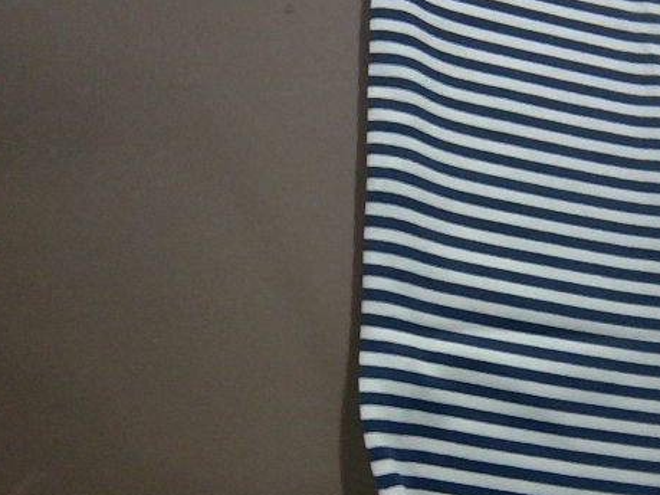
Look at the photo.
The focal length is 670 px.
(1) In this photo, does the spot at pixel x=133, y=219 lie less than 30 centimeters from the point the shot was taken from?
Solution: Yes.
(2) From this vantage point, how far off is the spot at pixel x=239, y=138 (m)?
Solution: 0.234 meters.
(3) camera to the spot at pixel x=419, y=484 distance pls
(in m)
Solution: 0.202 meters.
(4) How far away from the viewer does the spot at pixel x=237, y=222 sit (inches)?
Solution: 9.0 inches.
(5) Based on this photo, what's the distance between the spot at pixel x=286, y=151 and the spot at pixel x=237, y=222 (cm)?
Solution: 3.0 centimeters.
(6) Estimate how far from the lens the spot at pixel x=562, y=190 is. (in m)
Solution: 0.234 meters.
